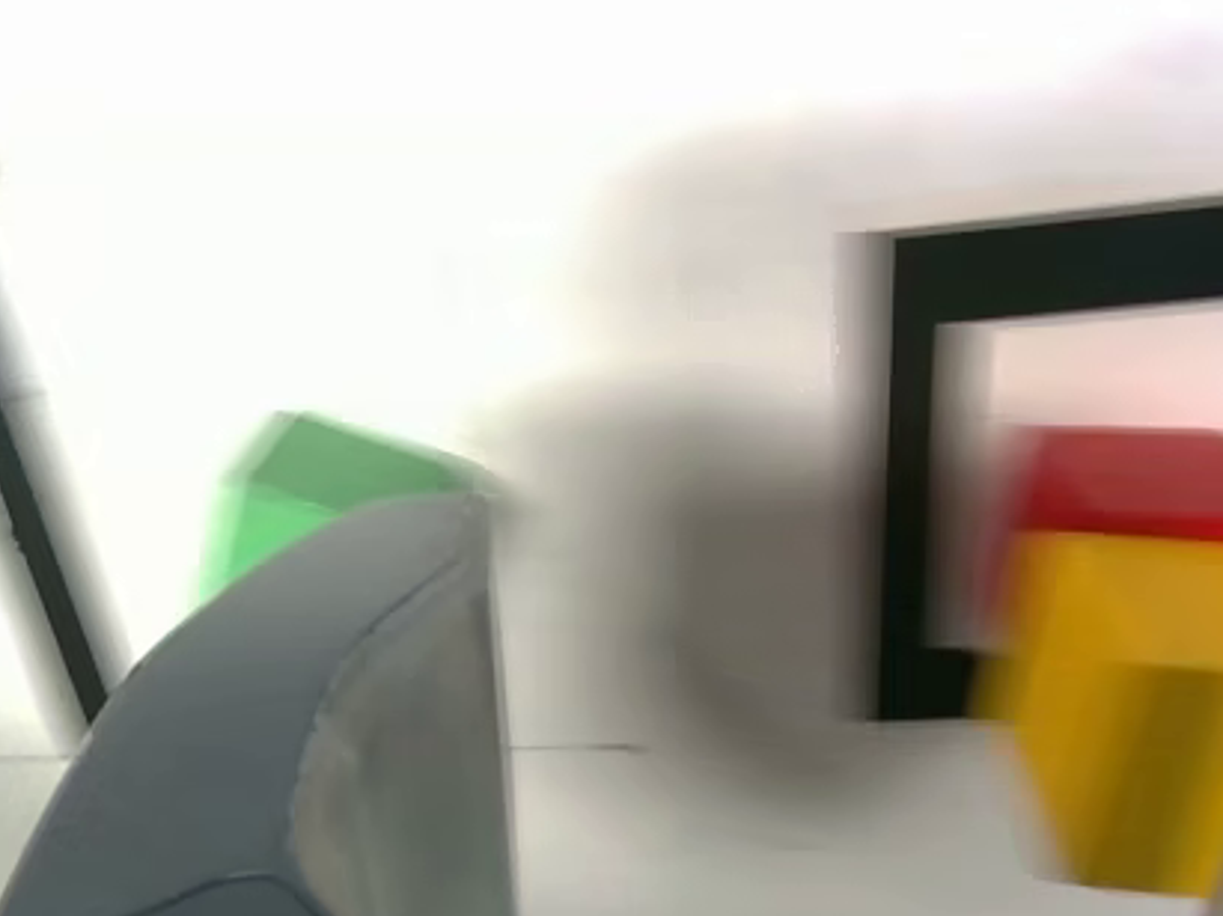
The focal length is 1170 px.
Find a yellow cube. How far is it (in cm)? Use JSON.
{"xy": [1156, 664], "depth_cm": 15.5}
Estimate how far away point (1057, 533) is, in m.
0.192
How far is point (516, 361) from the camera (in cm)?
22.7
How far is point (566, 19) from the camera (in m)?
0.195
